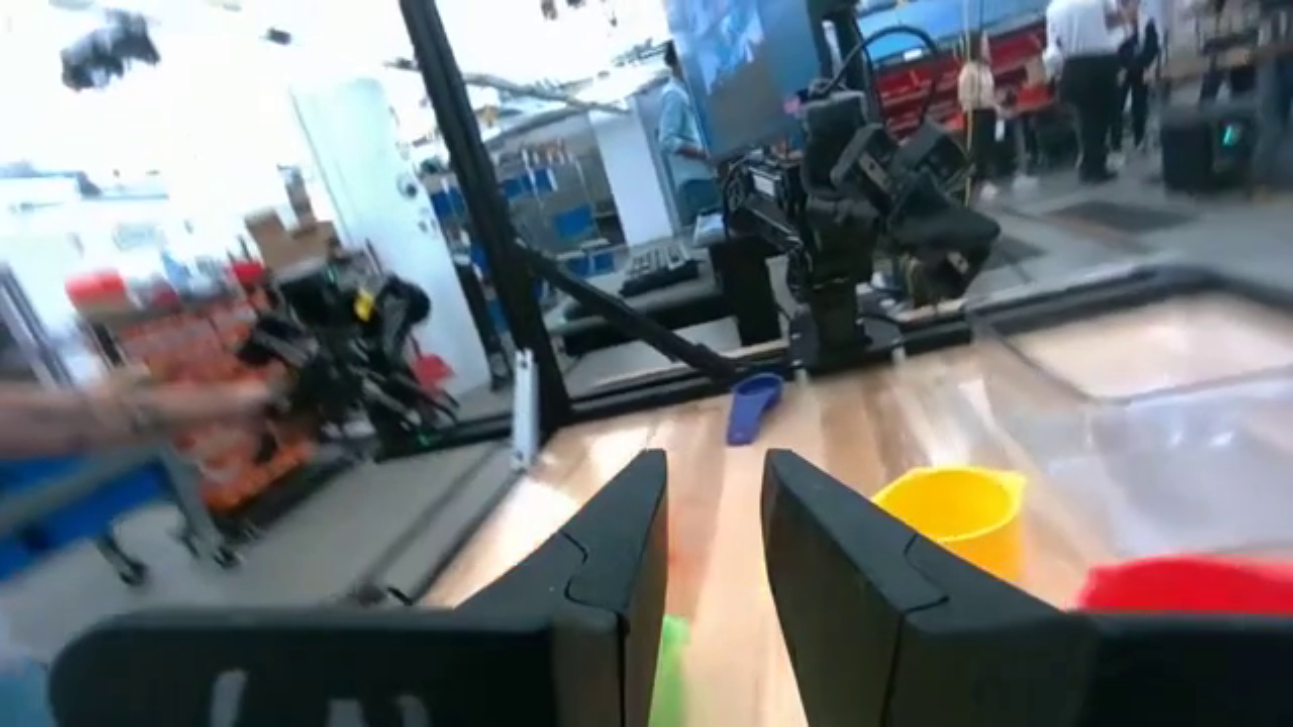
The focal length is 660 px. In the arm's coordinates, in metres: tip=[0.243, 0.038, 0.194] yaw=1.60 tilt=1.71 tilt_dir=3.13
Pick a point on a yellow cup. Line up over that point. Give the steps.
Yellow cup: pixel (958, 503)
Spot straight below the gripper: below the picture
Offset right in the picture ≈ 0.126 m
Offset up in the picture ≈ 0.268 m
Picture right, in the arm's axes = (cos(yaw), sin(yaw)) = (cos(1.60), sin(1.60)) = (-0.029, 1.000)
Picture up, in the arm's axes = (-sin(yaw), cos(yaw)) = (-1.000, -0.029)
Move = offset right × picture right + offset up × picture up = 0.126 × (-0.029, 1.000) + 0.268 × (-1.000, -0.029) = (-0.272, 0.118) m
Target = tip + move = (0.243, 0.038) + (-0.272, 0.118) = (-0.029, 0.156) m
Distance to move = √((-0.272)² + 0.118²) = 0.296 m
Lined up to begin with (within 0.02 m)? 0.296 ≥ 0.02, so no
